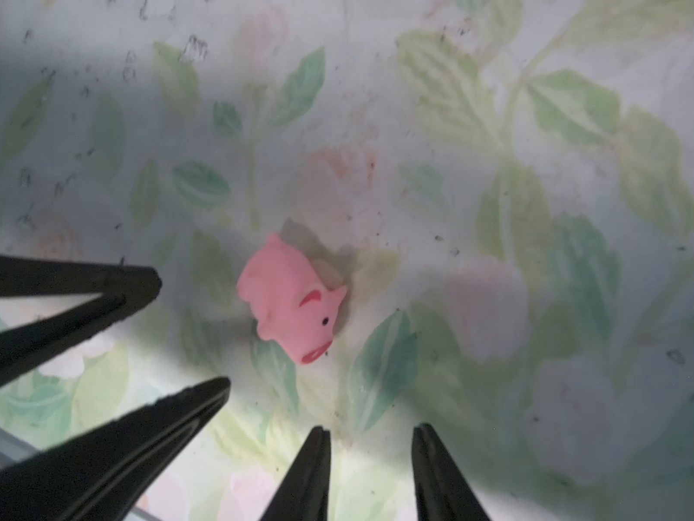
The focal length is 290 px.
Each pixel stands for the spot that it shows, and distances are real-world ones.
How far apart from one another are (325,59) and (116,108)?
12.1cm

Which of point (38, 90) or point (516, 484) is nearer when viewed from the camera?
point (516, 484)

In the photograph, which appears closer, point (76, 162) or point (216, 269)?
point (216, 269)

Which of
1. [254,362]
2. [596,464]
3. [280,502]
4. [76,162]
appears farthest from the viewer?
[76,162]

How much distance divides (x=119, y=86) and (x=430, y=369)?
0.21m

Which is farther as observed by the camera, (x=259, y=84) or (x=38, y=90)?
(x=38, y=90)

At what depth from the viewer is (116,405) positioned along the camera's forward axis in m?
0.17

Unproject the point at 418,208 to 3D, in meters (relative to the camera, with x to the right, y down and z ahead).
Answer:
(0.031, -0.020, 0.123)

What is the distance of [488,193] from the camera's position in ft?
0.38

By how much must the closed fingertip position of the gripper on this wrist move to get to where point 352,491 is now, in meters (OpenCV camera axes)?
(-0.003, 0.043, 0.035)

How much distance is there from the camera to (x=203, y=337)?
0.15 meters

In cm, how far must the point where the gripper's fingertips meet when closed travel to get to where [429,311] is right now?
5.2

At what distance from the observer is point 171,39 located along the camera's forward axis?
16.0 centimetres

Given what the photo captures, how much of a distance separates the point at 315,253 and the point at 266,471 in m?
0.10

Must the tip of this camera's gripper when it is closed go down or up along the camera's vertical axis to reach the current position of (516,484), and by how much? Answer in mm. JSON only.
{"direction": "down", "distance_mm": 30}

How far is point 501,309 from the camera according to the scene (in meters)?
0.11

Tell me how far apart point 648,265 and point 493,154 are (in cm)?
6.7

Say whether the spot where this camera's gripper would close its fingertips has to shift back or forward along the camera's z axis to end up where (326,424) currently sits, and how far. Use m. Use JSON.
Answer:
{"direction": "forward", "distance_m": 0.039}

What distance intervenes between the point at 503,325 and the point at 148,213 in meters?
0.18

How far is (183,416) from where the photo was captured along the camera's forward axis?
90 mm

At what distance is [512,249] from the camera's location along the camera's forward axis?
4.43 inches

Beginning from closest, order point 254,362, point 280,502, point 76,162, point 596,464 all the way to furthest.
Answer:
point 280,502
point 596,464
point 254,362
point 76,162

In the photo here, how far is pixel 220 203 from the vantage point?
150 millimetres

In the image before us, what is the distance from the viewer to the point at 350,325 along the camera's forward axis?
0.13m

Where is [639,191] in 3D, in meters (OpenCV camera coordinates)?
(0.106, -0.023, 0.101)

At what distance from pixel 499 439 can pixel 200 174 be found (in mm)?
177

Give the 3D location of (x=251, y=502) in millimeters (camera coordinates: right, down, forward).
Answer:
(-47, 111, 142)
